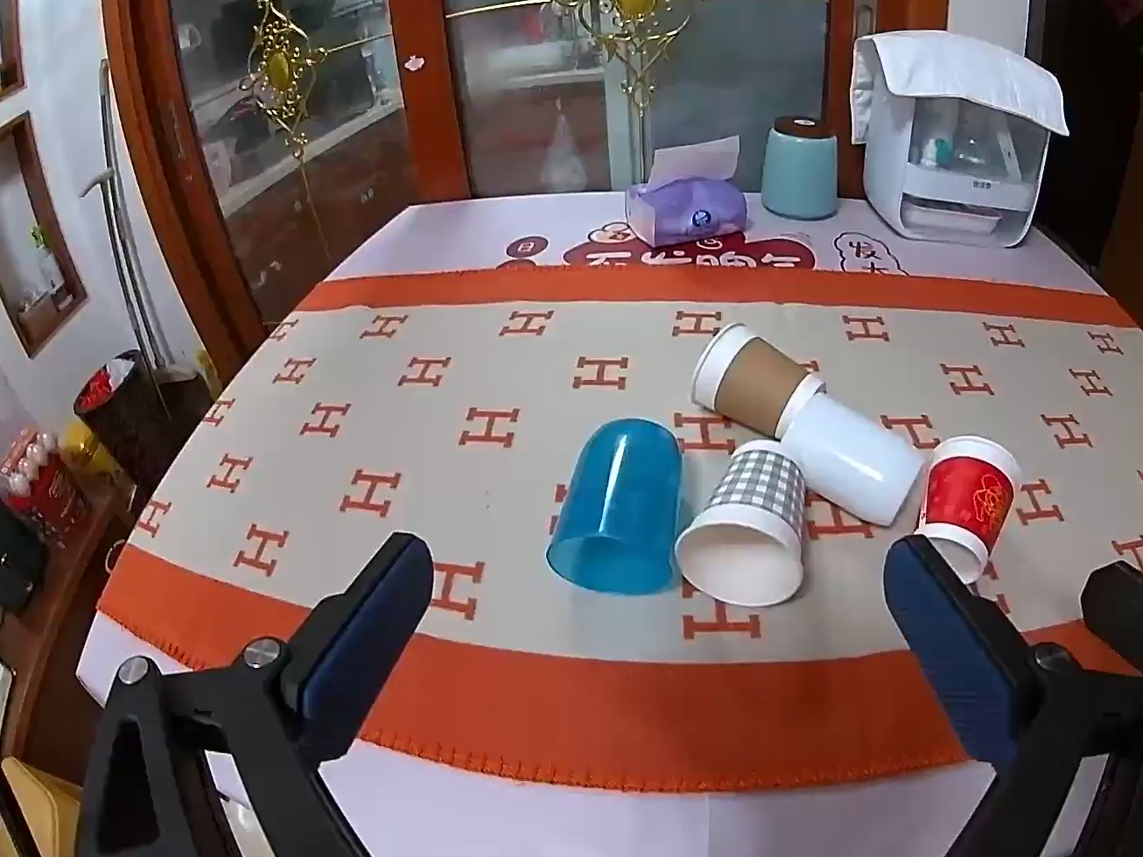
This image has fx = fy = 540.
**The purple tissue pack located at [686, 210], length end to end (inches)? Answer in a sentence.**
Physically, the purple tissue pack located at [686, 210] is about 6.1 inches in length.

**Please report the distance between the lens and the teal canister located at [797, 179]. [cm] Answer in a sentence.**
The depth of the teal canister located at [797, 179] is 68.1 centimetres.

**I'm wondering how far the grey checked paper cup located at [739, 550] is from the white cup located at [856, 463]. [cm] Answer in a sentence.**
The white cup located at [856, 463] and the grey checked paper cup located at [739, 550] are 10.5 centimetres apart.

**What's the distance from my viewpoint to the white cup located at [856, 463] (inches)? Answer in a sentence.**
Looking through the camera, the white cup located at [856, 463] is about 12.7 inches away.

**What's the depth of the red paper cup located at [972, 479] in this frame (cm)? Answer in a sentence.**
The z-distance from the camera to the red paper cup located at [972, 479] is 28.7 centimetres.

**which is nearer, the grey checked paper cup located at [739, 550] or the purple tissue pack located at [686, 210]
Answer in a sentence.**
Comparing the grey checked paper cup located at [739, 550] with the purple tissue pack located at [686, 210], the nearer to the camera is the grey checked paper cup.

